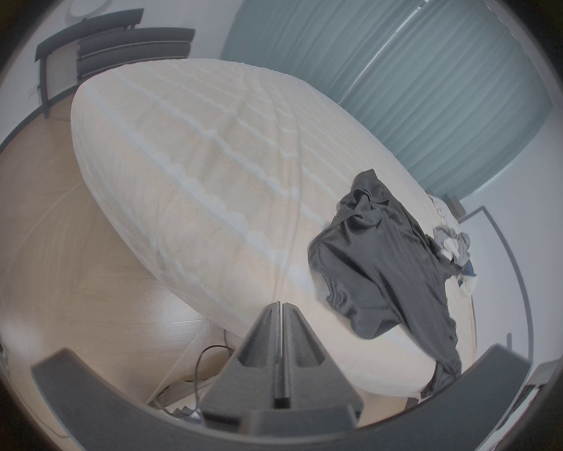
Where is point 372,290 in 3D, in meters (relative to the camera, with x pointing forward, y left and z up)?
(0.159, -0.107, -0.076)

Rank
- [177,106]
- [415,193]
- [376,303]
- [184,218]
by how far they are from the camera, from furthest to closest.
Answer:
[415,193] → [177,106] → [376,303] → [184,218]

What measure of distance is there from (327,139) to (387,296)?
37.3 cm

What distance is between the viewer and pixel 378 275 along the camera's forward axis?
0.551 ft

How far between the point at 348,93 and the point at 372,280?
5.678ft

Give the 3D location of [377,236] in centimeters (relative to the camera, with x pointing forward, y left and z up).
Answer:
(23.0, -15.7, -1.7)

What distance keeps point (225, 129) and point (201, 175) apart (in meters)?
0.10

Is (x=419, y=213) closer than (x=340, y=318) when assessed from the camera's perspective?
No

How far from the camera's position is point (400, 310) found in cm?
17.6

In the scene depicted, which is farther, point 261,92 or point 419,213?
point 419,213

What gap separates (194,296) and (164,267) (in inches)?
1.84

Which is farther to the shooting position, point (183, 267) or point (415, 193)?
point (415, 193)

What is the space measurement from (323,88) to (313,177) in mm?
1636

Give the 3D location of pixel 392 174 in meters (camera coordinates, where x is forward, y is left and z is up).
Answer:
(0.573, -0.486, 0.221)

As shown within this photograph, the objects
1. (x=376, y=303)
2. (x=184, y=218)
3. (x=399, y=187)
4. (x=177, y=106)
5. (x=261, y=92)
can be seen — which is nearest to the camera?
(x=184, y=218)

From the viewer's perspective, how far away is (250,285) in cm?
13.0

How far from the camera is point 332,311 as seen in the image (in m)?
0.14

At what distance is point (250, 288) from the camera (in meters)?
0.13

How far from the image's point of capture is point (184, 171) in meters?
0.14

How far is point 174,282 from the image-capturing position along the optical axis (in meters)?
0.15

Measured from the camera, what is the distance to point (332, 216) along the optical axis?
210mm

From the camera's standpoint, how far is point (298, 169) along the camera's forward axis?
22.1 cm

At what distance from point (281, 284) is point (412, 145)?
72.16 inches
